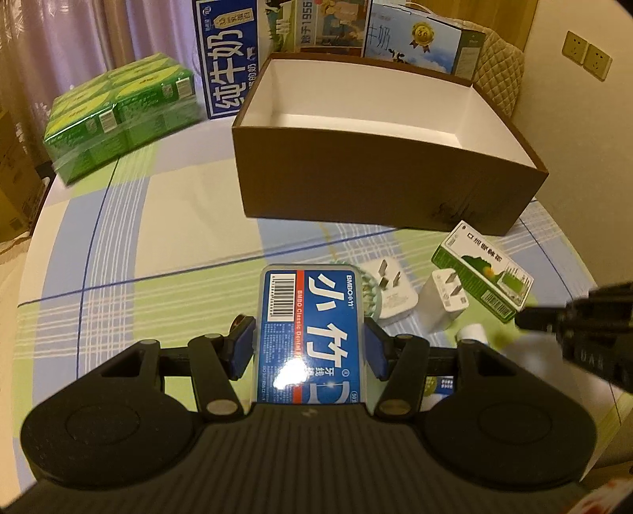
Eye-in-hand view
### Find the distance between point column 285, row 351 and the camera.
130 millimetres

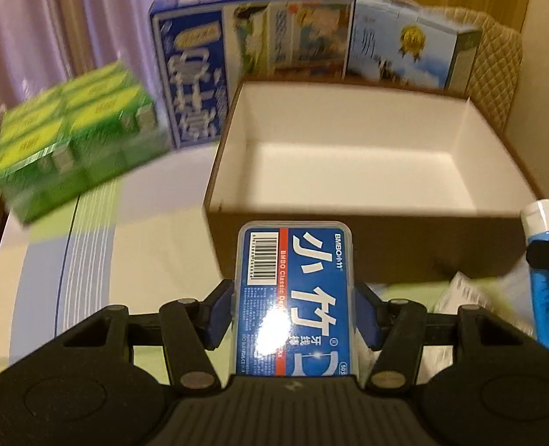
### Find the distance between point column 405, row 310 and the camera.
94 millimetres

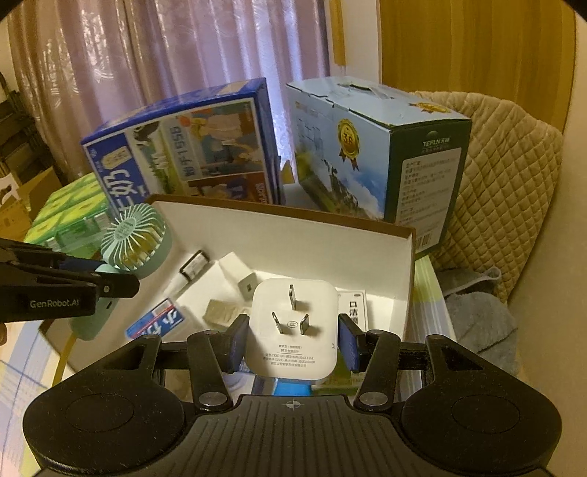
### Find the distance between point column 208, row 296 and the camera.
359 millimetres

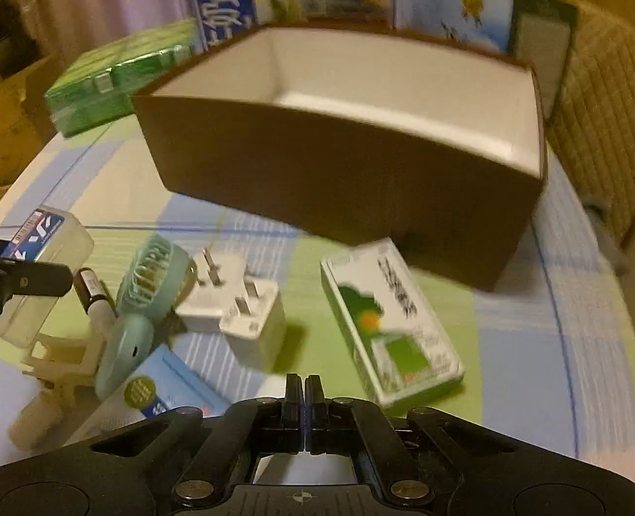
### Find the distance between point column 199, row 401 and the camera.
182 millimetres

